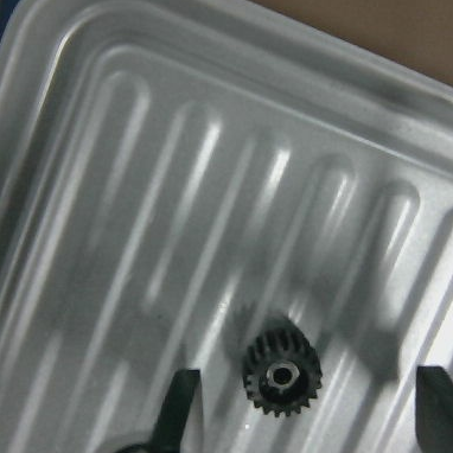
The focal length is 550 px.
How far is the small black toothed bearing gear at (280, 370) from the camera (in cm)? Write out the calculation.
True size ≈ 2.3 cm
Opposite edges: (269, 328), (292, 411)
Size in the image = sqrt((292 - 269)^2 + (411 - 328)^2) = 86 px
Depth = focal length * true size / size in the image = 550 * 2.3 / 86 = 14.7 cm
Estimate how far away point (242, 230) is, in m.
0.155
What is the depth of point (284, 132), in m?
0.152
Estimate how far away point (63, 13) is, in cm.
14.0
